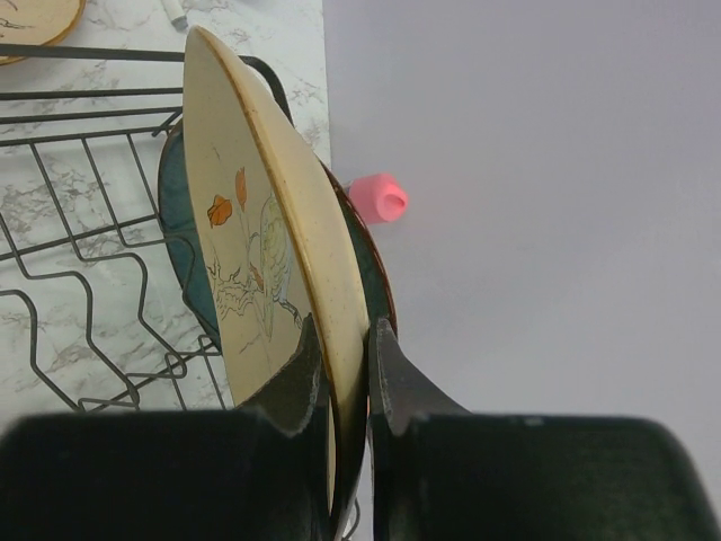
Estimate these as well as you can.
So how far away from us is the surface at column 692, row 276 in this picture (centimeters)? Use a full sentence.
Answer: The scene depth at the surface at column 692, row 276 is 30.1cm.
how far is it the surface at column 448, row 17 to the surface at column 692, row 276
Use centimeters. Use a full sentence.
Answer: In the real scene, the surface at column 448, row 17 and the surface at column 692, row 276 are separated by 29.8cm, point to point.
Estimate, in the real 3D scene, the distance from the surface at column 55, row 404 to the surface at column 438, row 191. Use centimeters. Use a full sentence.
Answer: Between the surface at column 55, row 404 and the surface at column 438, row 191, the distance is 34.9cm.
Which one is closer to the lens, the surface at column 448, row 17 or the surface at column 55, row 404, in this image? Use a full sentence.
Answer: Of the surface at column 448, row 17 and the surface at column 55, row 404, nearest the camera position is the surface at column 55, row 404.
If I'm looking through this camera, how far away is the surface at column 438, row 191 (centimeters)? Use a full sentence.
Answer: Seen from the camera, the surface at column 438, row 191 lies at a depth of 42.2cm.
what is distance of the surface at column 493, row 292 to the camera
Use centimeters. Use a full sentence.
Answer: The surface at column 493, row 292 sits 39.4cm from the camera.
